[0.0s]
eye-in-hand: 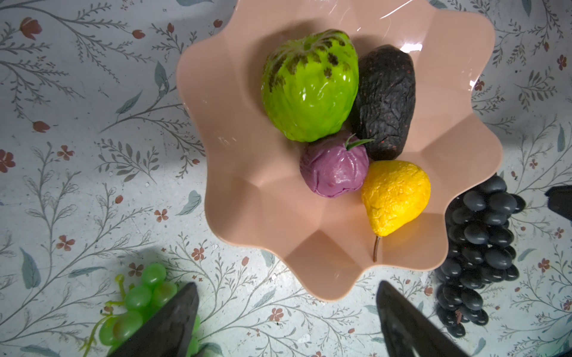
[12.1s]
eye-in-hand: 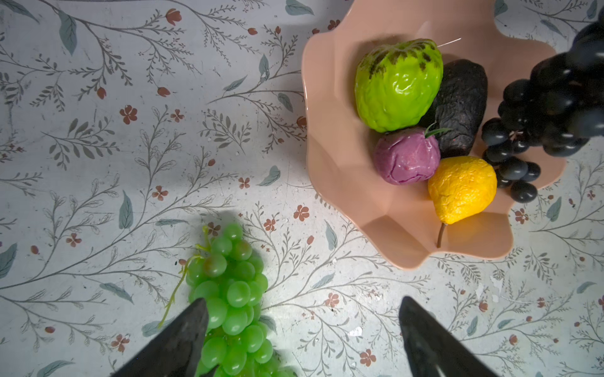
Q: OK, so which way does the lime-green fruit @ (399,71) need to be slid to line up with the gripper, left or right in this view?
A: Left.
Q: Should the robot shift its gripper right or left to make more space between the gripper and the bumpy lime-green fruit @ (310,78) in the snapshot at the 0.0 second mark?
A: Left.
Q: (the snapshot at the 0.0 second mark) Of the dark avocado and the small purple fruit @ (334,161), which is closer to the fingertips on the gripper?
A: The small purple fruit.
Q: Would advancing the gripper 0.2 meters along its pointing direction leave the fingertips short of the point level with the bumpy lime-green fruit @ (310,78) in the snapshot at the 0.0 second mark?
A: Nope.
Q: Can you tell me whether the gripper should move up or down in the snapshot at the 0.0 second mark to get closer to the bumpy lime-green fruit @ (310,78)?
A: Up.
